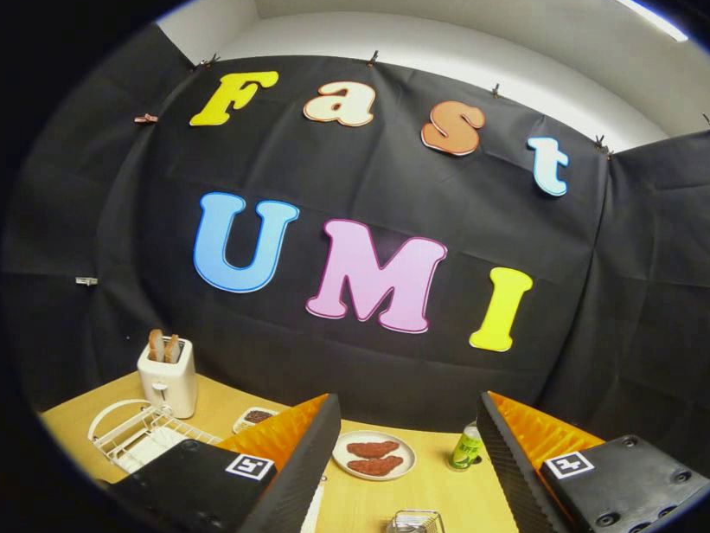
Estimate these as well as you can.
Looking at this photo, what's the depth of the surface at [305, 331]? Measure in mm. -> Approx. 779 mm
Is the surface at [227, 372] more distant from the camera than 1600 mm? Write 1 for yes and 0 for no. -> 0
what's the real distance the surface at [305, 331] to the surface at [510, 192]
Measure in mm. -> Approx. 809 mm
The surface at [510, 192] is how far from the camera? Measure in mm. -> Approx. 796 mm
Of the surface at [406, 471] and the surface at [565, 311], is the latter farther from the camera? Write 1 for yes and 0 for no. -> 1
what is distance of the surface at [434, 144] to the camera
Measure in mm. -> Approx. 804 mm
